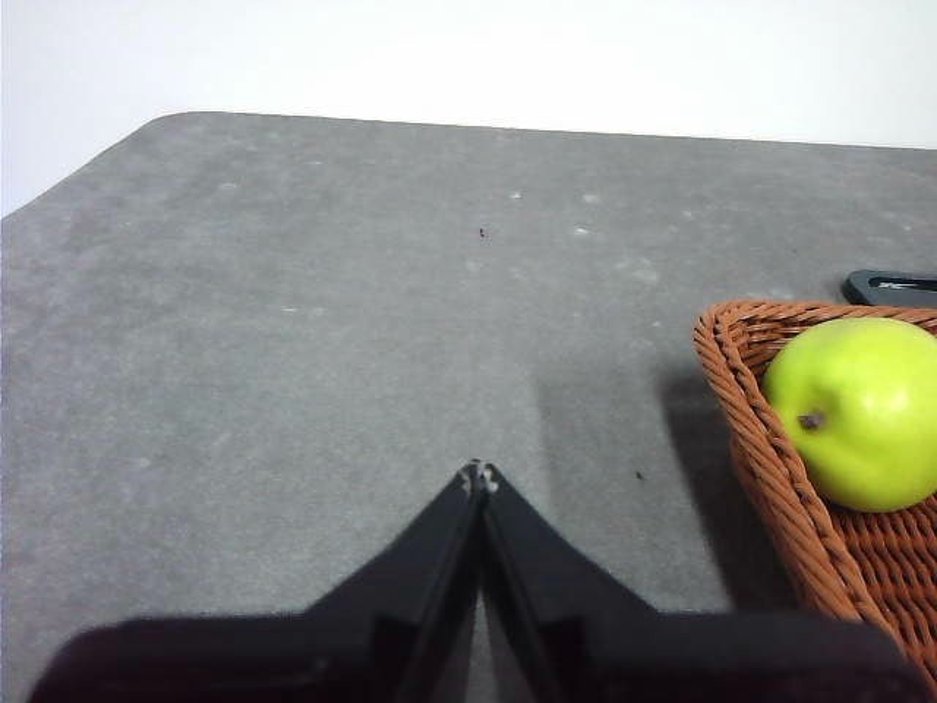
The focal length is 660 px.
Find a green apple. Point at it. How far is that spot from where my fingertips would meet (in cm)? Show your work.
Where the fingertips would meet: at (484, 512), depth: about 12.3 cm
Green apple: at (851, 387), depth: about 22.9 cm
Forward = object depth - fingertip depth = 22.9 - 12.3 = 10.6 cm
Right of the fingertips: about 12.6 cm
Down from the fingertips: about -1.8 cm
Distance = sqrt(forward^2 + right^2 + down^2) = sqrt(10.6^2 + 12.6^2 + (-1.8)^2) = 16.6 cm
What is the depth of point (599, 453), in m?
0.305
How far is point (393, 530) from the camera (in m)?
0.262
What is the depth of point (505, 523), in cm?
10.4
